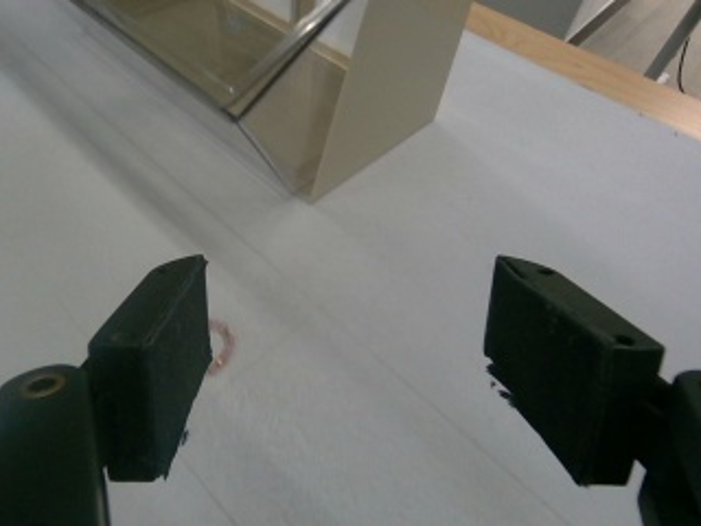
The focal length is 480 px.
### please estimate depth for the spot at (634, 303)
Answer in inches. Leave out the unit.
10.5

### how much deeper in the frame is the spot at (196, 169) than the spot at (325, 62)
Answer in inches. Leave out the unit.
2.4

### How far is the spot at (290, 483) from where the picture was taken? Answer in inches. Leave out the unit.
7.4

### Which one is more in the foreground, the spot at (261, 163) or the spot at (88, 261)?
spot at (88, 261)

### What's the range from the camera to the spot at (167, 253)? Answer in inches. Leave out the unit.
9.6

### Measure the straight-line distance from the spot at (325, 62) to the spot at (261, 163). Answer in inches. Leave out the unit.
3.5

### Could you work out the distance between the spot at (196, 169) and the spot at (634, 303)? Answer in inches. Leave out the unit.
10.2

